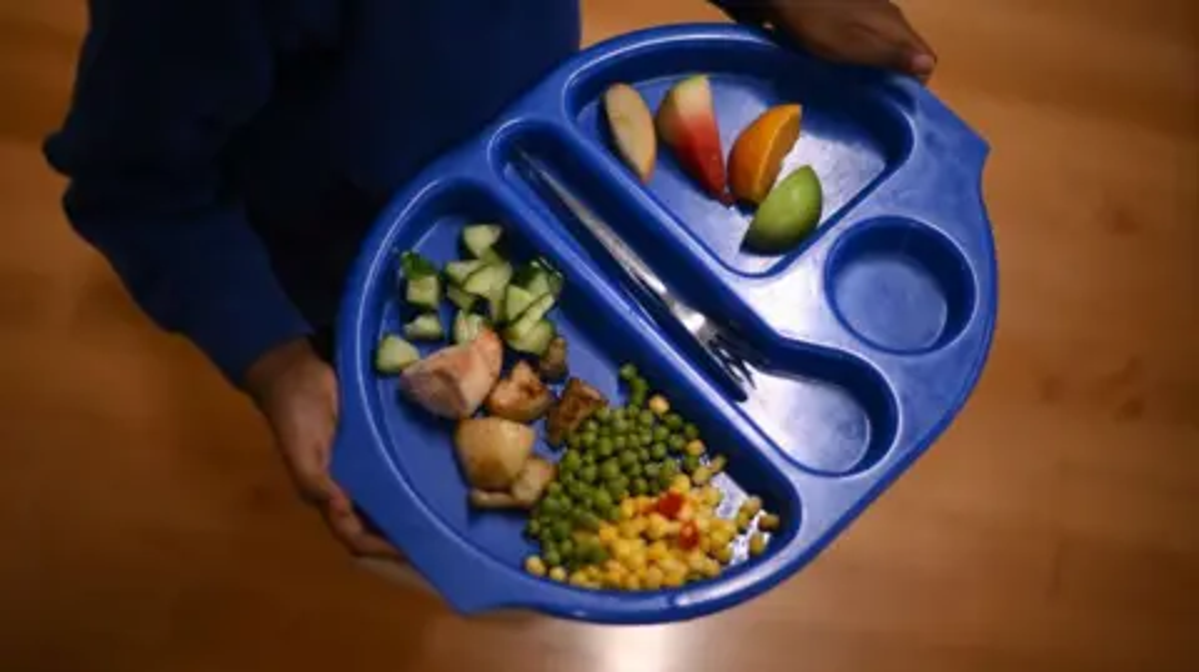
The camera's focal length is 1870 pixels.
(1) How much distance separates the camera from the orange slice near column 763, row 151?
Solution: roughly 0.967 m
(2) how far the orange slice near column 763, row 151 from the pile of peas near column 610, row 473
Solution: roughly 0.186 m
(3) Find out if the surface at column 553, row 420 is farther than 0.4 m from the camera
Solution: yes
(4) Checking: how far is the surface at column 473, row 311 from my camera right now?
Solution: roughly 0.952 m
